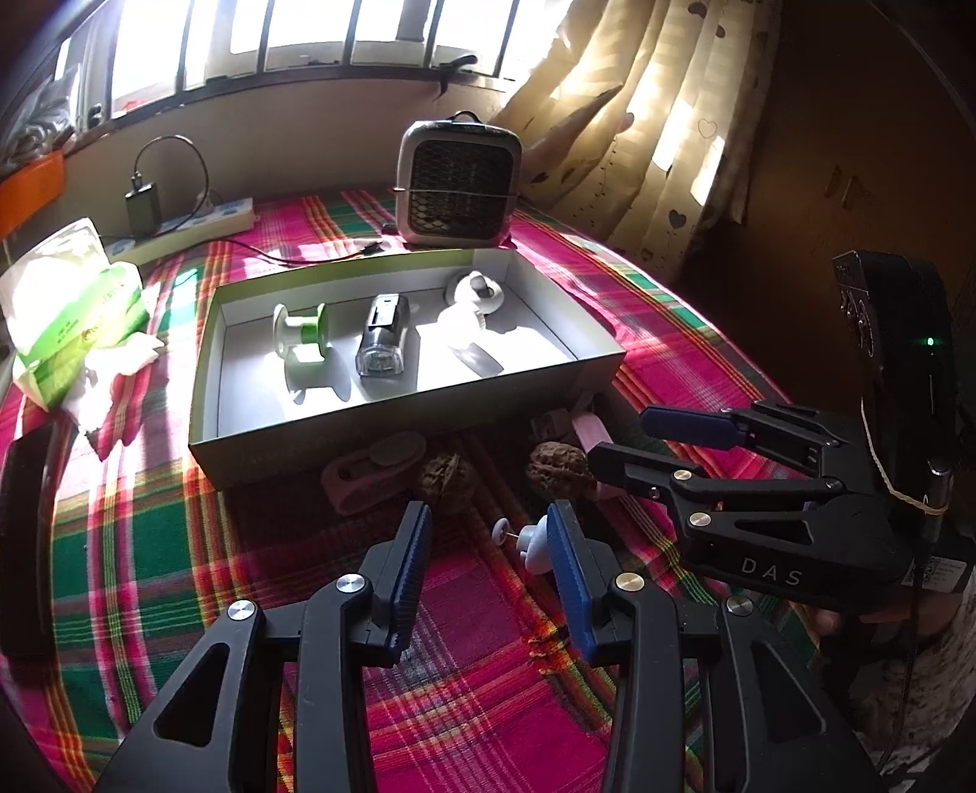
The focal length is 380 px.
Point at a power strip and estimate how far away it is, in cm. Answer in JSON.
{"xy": [196, 223], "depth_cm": 30.4}
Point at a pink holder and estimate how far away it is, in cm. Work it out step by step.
Pixel: (373, 470)
Endpoints: (367, 447), (389, 498)
Size in the image = sqrt((389 - 367)^2 + (498 - 447)^2) = 56 px
True size ≈ 2.4 cm
Depth = focal length * true size / size in the image = 380 * 2.4 / 56 = 16.3 cm
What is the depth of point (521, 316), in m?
0.284
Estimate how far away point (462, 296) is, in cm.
26.5
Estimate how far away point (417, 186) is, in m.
0.300
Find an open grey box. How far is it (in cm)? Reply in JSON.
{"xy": [397, 421], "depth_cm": 16.8}
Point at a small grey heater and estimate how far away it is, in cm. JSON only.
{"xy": [458, 190], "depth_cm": 30.7}
